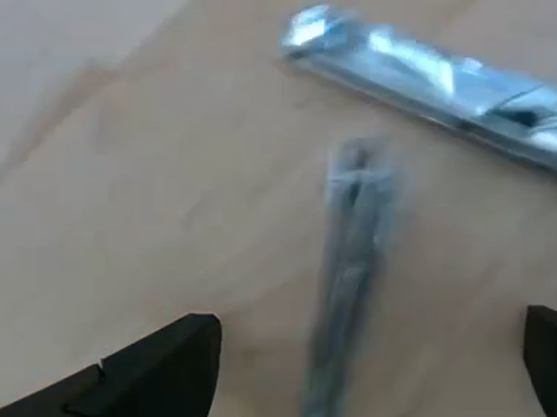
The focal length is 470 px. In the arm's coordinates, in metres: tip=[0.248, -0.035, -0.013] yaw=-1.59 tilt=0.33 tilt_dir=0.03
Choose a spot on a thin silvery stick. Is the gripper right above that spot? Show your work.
Thin silvery stick: at (346, 294)
Going straight down, the gripper lands at: (370, 320)
Offset right in the picture ≈ -0.006 m
Offset up in the picture ≈ 0.007 m
Picture right, in the arm's axes = (cos(yaw), sin(yaw)) = (cos(-1.59), sin(-1.59)) = (-0.019, -1.000)
Picture up, in the arm's axes = (-sin(yaw), cos(yaw)) = (1.000, -0.019)
Move = offset right · picture right + offset up · picture up = -0.006 · (-0.019, -1.000) + 0.007 · (1.000, -0.019) = (0.007, 0.006) m
Target = tip + move = (0.248, -0.035) + (0.007, 0.006) = (0.255, -0.029) m
Length of the move = √(0.007² + 0.006²) = 0.009 m
Lined up (within 0.02 m)? 0.009 < 0.02, so yes
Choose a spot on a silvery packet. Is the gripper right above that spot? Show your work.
Silvery packet: at (454, 94)
Going straight down, the gripper lands at: (370, 320)
Offset right in the picture ≈ 0.018 m
Offset up in the picture ≈ 0.052 m
Picture right, in the arm's axes = (cos(yaw), sin(yaw)) = (cos(-1.59), sin(-1.59)) = (-0.019, -1.000)
Picture up, in the arm's axes = (-sin(yaw), cos(yaw)) = (1.000, -0.019)
Move = offset right · picture right + offset up · picture up = 0.018 · (-0.019, -1.000) + 0.052 · (1.000, -0.019) = (0.052, -0.019) m
Target = tip + move = (0.248, -0.035) + (0.052, -0.019) = (0.300, -0.054) m
Length of the move = √(0.052² + (-0.019)²) = 0.055 m
Lined up (within 0.02 m)? 0.055 ≥ 0.02, so no
